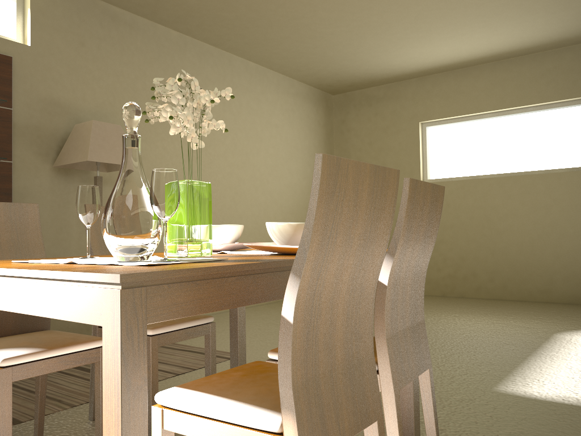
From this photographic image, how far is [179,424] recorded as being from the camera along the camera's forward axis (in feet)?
3.93

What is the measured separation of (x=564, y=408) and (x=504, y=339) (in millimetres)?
1625

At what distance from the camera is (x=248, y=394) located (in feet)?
3.90

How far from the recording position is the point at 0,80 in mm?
3768

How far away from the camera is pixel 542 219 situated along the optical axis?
599 centimetres

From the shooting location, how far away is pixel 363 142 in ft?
24.4

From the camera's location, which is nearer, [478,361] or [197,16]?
[478,361]

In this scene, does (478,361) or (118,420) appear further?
(478,361)

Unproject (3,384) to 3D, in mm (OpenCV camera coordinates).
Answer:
(-933, 541, 1633)

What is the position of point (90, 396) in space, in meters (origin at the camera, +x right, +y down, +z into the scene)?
(-0.95, 0.84, 2.38)

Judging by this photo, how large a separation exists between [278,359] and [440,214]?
3.07 ft

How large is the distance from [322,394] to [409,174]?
6185 millimetres

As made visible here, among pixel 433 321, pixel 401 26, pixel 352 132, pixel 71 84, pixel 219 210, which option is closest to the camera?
pixel 71 84

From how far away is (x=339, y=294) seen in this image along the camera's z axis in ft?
3.79

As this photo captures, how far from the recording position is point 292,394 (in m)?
1.02

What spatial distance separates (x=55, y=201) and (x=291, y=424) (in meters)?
3.69

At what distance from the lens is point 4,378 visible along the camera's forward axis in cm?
164

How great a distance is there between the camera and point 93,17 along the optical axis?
4460 mm

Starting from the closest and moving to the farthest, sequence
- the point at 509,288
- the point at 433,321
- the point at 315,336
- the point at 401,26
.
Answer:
the point at 315,336 < the point at 433,321 < the point at 401,26 < the point at 509,288

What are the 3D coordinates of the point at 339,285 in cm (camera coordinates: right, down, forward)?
(11, 15, 115)

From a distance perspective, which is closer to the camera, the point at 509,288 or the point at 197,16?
the point at 197,16

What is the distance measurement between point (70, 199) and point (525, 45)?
517 centimetres

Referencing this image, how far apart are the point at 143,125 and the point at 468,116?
4.17 m
